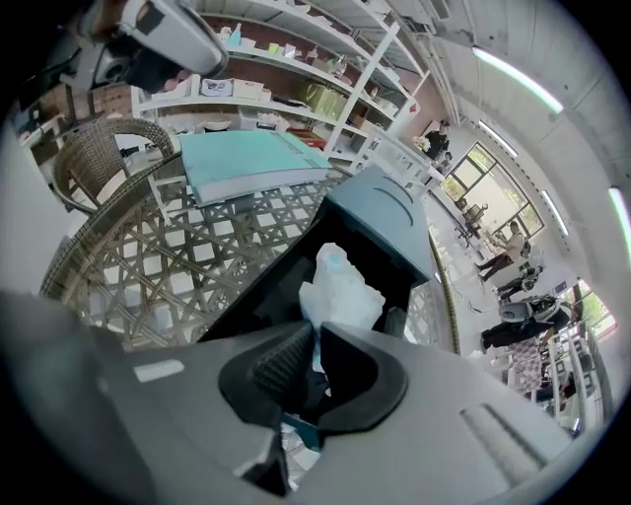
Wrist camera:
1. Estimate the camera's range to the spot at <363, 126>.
Approximately 166.0 centimeters.
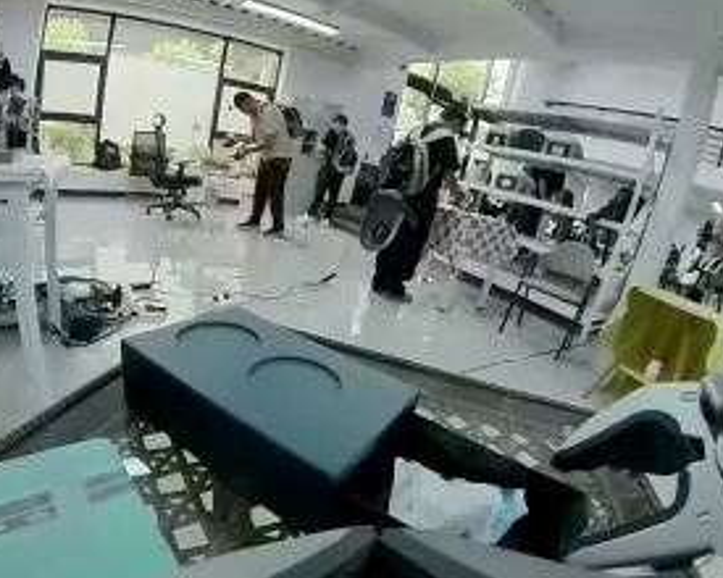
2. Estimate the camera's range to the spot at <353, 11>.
Approximately 409.9 centimeters.
